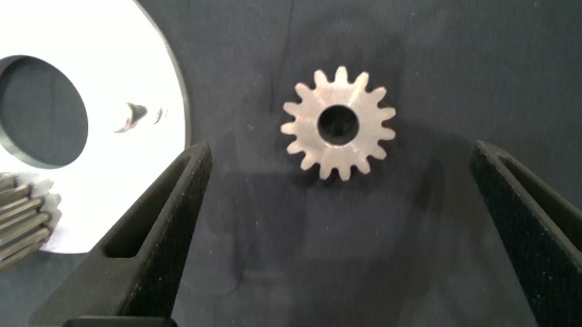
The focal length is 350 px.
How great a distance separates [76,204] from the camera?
0.555 feet

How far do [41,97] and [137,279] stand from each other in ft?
0.436

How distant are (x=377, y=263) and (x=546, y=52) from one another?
0.115 metres

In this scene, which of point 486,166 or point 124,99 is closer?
point 486,166

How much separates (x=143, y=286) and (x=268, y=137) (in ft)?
0.299

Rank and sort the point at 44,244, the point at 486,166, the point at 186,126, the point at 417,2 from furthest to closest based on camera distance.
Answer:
the point at 44,244 > the point at 186,126 > the point at 417,2 > the point at 486,166

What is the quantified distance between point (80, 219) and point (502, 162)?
0.184 metres

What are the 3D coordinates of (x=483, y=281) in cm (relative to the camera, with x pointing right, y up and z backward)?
(9.4, -5.8, -16.1)

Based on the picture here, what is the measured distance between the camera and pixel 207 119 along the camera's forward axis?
0.156 m

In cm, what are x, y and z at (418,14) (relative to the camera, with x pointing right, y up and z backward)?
(5.0, 5.9, -13.3)

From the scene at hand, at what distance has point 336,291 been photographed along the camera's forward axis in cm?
17.3

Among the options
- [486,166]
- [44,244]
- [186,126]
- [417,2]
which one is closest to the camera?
[486,166]

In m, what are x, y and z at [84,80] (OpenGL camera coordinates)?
(-0.088, 0.036, -0.152)

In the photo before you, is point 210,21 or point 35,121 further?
point 35,121

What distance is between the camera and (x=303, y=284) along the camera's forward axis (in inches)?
6.84

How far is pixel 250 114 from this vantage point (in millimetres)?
153

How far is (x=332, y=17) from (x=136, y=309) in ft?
0.395

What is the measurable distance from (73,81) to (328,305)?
0.158 m

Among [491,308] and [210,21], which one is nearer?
[210,21]

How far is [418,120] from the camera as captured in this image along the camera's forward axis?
0.472 feet

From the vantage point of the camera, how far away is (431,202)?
6.02 inches

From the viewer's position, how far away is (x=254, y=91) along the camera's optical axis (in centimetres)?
15.0

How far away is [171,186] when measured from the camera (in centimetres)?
10.4
